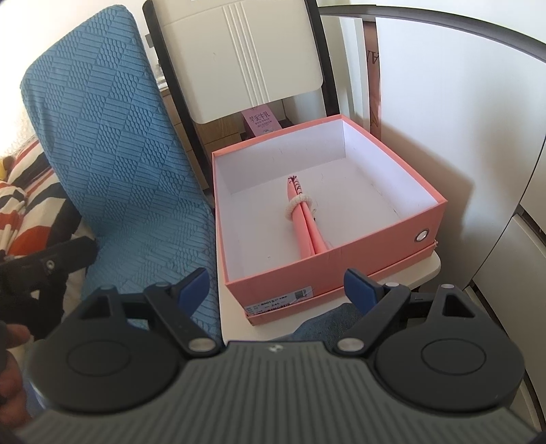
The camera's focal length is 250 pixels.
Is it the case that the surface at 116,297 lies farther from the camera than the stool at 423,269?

Nope

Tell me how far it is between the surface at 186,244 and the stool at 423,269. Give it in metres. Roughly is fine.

~0.46 metres

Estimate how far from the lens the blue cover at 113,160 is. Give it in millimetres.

~478 millimetres

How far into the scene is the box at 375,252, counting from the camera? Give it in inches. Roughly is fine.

~12 inches

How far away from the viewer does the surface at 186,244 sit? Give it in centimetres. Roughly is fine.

~52 centimetres

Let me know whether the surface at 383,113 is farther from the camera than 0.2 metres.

Yep

